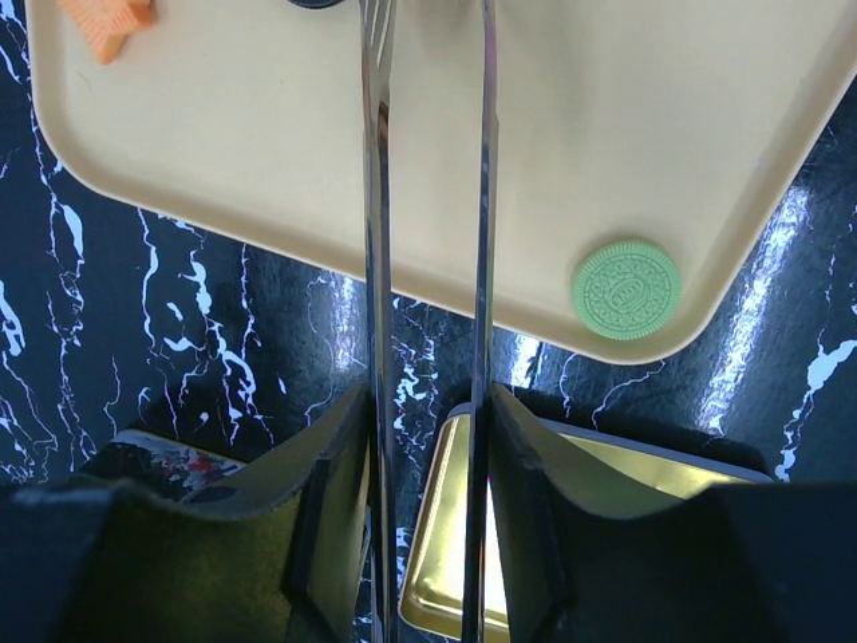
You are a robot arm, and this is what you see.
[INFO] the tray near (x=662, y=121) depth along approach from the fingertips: 10.7 centimeters
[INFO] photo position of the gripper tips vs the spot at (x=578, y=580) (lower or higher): higher
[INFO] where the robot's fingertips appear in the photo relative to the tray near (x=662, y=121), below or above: below
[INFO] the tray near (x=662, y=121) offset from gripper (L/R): 9.0 centimeters right
